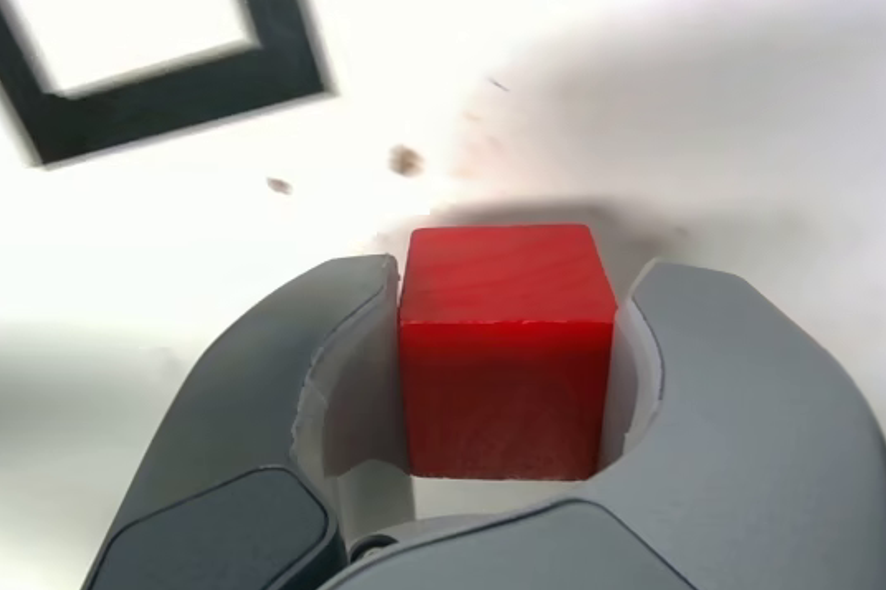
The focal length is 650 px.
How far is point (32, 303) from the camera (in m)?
0.223
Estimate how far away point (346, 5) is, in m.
0.163
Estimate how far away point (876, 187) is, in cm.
17.1
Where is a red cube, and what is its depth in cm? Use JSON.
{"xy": [478, 385], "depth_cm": 12.1}
